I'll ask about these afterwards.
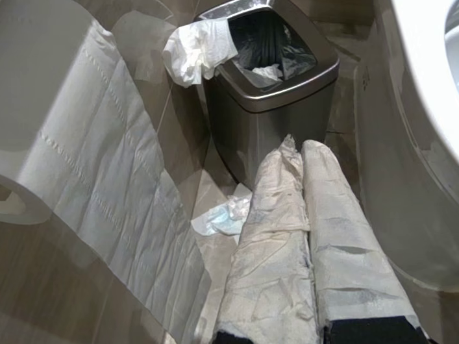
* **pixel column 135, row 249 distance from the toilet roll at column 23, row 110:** 14.6 cm
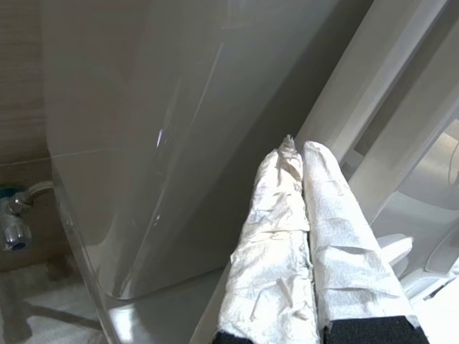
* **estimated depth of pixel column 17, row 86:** 44.3 cm
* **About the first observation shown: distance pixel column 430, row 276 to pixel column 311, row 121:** 30.8 cm
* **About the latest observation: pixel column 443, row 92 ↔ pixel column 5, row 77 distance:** 42.9 cm
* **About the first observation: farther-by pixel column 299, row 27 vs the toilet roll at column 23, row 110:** 48.4 cm
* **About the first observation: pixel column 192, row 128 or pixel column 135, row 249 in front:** pixel column 135, row 249
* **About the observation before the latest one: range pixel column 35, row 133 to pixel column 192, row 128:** 59.8 cm
